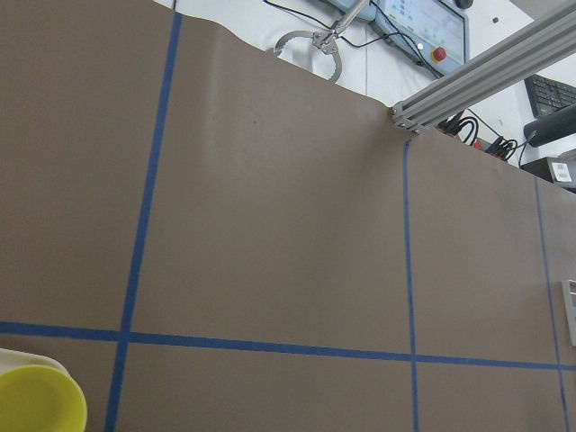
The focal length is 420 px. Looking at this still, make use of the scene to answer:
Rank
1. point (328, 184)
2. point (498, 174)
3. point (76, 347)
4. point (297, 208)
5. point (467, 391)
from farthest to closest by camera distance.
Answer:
point (498, 174) → point (467, 391) → point (328, 184) → point (297, 208) → point (76, 347)

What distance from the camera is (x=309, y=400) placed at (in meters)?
0.501

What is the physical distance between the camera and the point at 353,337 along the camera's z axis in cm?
55.8

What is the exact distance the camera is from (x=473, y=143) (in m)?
0.894

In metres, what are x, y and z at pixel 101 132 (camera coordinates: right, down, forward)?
(-0.200, -0.092, 0.447)

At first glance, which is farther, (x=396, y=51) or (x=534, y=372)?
(x=396, y=51)

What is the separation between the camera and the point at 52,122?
0.424m

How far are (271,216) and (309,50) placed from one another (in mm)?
409

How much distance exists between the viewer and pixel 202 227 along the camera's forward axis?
0.482 metres

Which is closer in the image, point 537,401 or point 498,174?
point 537,401

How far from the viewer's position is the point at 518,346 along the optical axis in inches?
29.20

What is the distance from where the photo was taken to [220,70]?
545 mm

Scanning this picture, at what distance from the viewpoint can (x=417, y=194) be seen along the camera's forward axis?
2.275ft

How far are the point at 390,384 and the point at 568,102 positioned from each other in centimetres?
120.5

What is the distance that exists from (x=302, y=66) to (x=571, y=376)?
787 millimetres

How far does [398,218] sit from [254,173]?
0.255m

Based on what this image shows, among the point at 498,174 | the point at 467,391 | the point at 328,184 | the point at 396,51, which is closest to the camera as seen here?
the point at 328,184

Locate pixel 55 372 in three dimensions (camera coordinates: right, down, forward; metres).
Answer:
(-0.173, 0.114, 0.310)

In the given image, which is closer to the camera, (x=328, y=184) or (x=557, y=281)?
(x=328, y=184)

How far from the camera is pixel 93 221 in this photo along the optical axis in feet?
1.384

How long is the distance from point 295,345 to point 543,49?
1.556ft

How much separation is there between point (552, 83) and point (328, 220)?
3.679ft

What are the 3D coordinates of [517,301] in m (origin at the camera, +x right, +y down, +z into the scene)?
(0.424, 0.153, 0.773)
